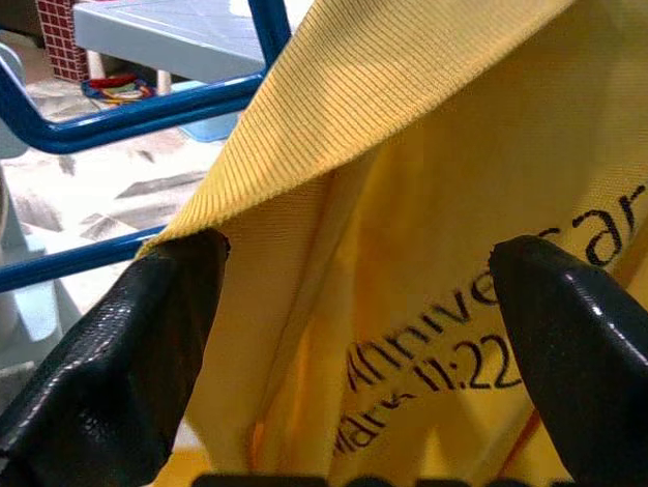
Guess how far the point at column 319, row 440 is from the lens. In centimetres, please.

14.9

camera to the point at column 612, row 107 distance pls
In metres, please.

0.110

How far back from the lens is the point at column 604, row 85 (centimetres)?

10.7

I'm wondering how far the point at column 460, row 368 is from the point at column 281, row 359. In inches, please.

2.4

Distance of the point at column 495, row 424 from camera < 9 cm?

No.

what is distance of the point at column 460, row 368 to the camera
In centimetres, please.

14.5

